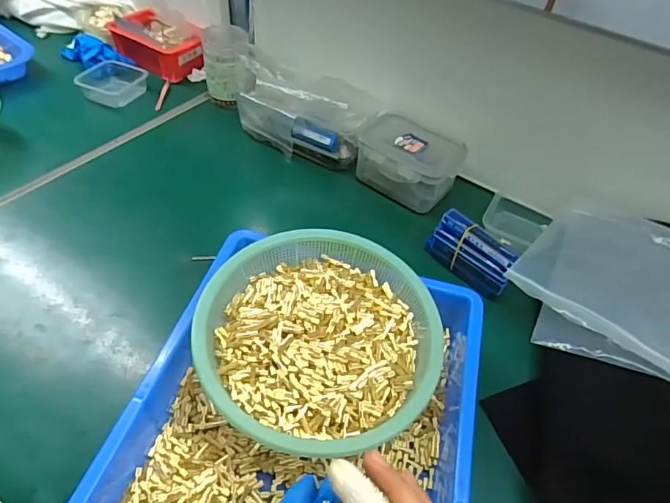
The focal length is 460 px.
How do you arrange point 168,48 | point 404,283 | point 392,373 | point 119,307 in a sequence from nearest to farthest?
1. point 392,373
2. point 404,283
3. point 119,307
4. point 168,48

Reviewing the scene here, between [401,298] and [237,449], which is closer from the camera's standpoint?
[237,449]

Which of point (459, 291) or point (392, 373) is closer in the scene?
point (392, 373)

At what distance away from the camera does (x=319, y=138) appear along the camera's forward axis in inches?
23.87

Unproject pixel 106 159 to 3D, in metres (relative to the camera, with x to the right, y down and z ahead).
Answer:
(-0.290, -0.117, 0.589)

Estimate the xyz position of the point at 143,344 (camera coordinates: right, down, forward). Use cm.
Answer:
(-17.9, 8.7, 43.2)

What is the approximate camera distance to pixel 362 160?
0.605 metres

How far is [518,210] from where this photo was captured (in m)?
0.586

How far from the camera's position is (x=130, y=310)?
0.455 metres

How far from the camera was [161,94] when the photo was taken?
0.702 meters

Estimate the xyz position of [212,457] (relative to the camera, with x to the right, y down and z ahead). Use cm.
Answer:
(-9.5, 15.9, 35.7)

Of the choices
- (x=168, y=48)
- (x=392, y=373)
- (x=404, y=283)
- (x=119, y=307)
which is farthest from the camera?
(x=168, y=48)

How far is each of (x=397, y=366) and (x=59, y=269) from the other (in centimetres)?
35.7

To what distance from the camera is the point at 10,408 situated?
1.243 feet

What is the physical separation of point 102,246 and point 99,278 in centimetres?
4.5

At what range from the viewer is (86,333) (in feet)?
1.413

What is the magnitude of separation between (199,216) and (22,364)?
0.754 feet

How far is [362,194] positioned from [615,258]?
0.985 feet

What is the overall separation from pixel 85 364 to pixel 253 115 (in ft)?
1.259

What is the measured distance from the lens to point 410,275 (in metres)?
0.394

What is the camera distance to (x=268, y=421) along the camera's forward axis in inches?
12.82

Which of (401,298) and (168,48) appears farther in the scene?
(168,48)

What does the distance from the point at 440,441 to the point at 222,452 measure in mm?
174
